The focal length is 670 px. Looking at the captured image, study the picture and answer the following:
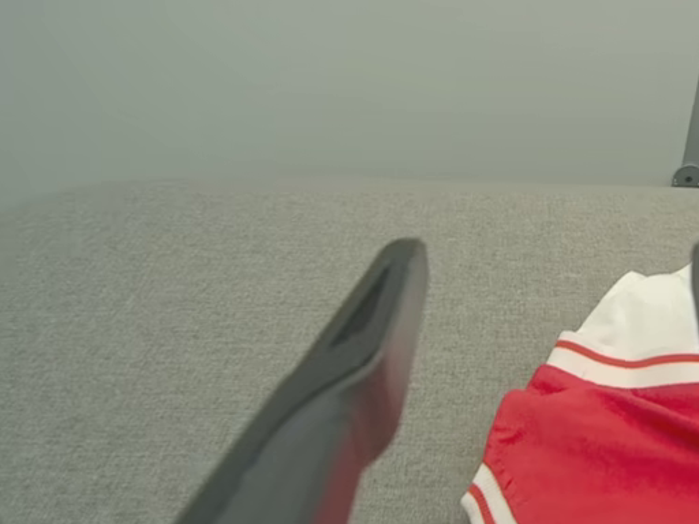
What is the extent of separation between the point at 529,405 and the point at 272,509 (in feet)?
0.65

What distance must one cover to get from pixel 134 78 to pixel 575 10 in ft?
1.56

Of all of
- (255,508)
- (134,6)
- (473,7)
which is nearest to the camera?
(255,508)

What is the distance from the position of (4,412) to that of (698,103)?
670 mm

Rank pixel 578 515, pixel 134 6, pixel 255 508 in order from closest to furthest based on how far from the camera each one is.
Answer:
1. pixel 255 508
2. pixel 578 515
3. pixel 134 6

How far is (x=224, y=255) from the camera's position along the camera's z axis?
39.8 centimetres

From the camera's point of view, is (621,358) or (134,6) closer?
(621,358)

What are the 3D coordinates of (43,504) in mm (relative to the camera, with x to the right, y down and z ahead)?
(-107, 87, 280)

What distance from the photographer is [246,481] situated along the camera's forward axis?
72 millimetres

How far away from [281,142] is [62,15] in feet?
0.80

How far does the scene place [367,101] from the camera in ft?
2.46

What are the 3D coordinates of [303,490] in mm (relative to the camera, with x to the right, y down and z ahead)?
(-4, 23, 73)

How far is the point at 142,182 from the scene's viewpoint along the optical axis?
0.52 m

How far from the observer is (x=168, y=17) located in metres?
0.74

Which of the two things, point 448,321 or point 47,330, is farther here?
point 47,330

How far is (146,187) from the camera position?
498 millimetres

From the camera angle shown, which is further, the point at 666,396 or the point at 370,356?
the point at 666,396

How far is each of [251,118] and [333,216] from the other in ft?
1.30

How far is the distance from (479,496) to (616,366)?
0.246ft

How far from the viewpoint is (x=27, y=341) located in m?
0.36

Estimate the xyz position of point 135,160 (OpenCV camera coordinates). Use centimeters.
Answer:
(-23.4, -11.8, 84.6)

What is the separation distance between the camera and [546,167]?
75.0 cm

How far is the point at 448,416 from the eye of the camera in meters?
0.28
